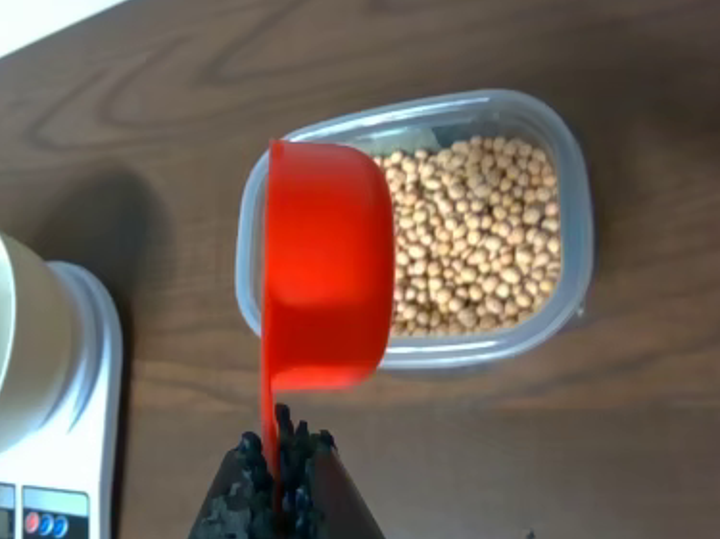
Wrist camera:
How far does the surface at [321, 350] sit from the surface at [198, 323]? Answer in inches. 12.6 in
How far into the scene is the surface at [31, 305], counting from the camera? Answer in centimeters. 34.3 cm
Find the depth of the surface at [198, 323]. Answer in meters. 0.401 m
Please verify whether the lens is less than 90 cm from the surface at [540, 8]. yes
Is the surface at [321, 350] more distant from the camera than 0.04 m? yes
